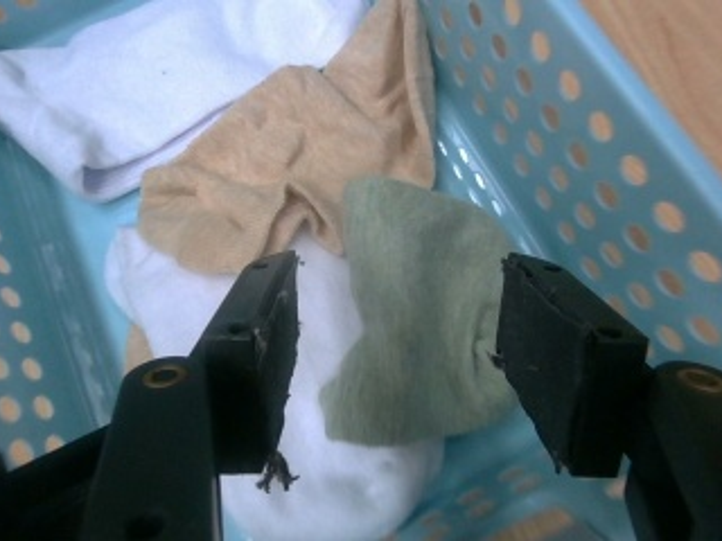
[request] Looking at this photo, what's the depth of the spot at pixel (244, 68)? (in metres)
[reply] 0.214 metres
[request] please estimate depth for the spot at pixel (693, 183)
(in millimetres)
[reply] 116 millimetres
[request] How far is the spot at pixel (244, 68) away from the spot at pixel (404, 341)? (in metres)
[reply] 0.145 metres
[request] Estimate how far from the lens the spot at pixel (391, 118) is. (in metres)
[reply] 0.204 metres
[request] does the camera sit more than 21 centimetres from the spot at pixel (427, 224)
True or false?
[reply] False
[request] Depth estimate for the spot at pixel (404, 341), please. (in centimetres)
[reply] 14.4 centimetres
